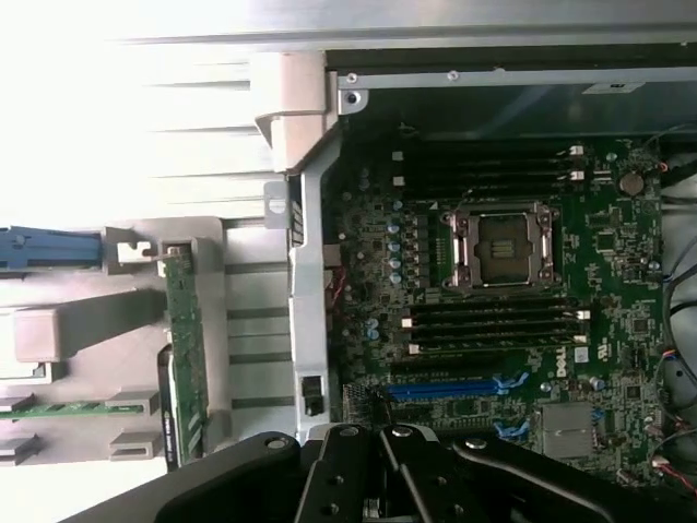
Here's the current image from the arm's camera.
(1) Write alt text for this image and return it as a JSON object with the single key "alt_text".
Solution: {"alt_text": "A black robotic gripper above an open computer case with a green motherboard inside, next to grey fixtures holding circuit boards."}
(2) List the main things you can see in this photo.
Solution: Green motherboard, metal computer case, memory slots, processor socket, cables, black gripper
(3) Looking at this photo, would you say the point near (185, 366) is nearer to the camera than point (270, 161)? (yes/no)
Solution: Yes.
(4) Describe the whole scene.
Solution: A black gripper reaches in from the bottom edge over an open computer case. Inside the case is a green motherboard with a processor socket, dark memory slots above and below it, and a blue expansion slot. To the left are grey fixtures, one holding an upright green circuit board, beside a brightly lit ridged surface.
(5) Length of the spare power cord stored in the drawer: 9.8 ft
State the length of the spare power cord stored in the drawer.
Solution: The spare power cord stored in the drawer is 9.8 ft long.
